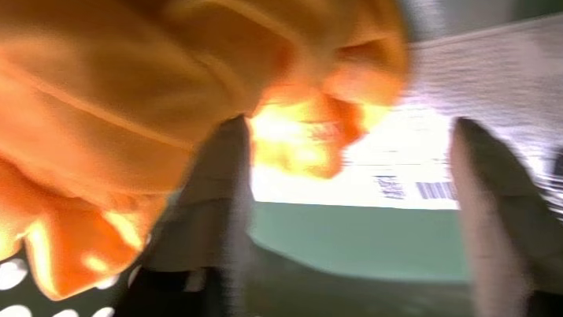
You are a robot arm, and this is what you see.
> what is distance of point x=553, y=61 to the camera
14.0 centimetres
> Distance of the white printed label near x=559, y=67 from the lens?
14.0 centimetres
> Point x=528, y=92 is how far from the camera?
15.0 centimetres
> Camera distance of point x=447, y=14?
14.8 centimetres
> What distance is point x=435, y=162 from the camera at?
18.7 centimetres
